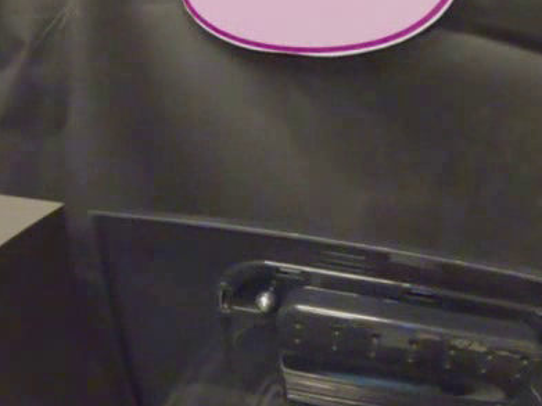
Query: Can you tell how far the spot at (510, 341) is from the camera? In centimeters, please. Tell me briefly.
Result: It's about 18.7 cm away.
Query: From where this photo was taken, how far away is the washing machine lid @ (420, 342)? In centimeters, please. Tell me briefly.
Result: It's 19.9 cm away.
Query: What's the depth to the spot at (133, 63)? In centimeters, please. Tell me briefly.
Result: Somewhere near 45.9 cm.
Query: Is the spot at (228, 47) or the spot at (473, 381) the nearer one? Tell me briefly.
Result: Looks like the spot at (473, 381).
